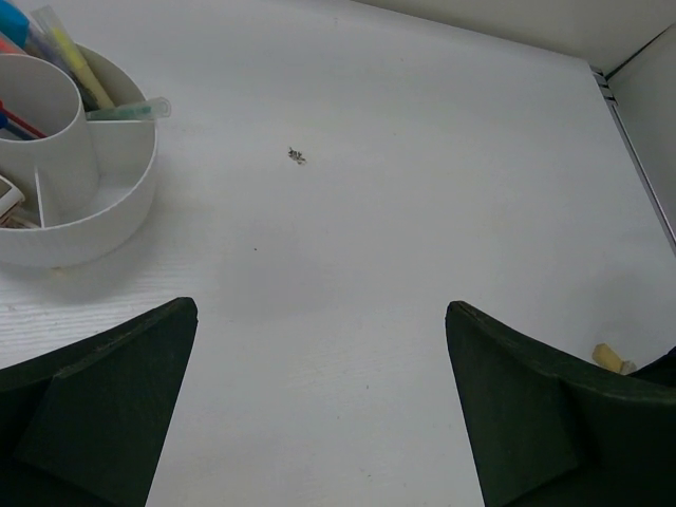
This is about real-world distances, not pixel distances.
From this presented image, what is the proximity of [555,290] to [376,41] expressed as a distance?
15.71 inches

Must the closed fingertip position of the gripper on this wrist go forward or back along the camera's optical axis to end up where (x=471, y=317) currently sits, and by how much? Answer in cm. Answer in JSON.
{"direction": "back", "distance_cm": 2.6}

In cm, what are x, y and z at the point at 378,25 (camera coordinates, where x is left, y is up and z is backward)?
(-6.2, 32.2, -56.2)

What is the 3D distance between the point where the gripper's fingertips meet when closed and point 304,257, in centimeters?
25.1

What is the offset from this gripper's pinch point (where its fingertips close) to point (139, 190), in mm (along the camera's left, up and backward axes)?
(125, 64, -128)

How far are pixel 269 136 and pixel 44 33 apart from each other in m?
0.205

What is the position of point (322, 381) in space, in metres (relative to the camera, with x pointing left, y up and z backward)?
(0.010, -0.107, -0.363)

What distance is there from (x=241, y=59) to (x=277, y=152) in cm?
12.1

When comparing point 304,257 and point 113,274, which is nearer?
point 113,274

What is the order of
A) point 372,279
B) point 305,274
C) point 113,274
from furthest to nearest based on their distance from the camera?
point 372,279 > point 305,274 > point 113,274

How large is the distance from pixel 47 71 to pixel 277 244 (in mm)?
213

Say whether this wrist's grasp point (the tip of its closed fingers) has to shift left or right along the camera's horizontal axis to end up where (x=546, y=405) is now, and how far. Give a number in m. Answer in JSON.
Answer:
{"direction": "right", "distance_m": 0.046}

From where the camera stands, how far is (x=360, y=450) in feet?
1.162

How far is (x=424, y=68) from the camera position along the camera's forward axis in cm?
56.9

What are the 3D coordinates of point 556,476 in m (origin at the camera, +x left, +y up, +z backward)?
(-0.041, -0.040, -0.075)

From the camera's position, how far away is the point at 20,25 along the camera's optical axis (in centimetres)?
24.7

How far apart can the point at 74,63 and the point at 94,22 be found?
0.163 m

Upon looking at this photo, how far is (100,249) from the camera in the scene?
0.299 metres

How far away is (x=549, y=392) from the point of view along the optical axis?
0.252ft

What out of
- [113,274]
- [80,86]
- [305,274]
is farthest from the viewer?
[305,274]

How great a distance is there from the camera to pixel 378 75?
1.732 ft

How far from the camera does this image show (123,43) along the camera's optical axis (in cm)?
40.4

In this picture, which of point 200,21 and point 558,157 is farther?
point 558,157

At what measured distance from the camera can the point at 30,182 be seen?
9.92 inches

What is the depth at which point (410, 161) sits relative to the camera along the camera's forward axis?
1.630ft

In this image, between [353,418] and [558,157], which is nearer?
[353,418]

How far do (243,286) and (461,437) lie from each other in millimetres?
252
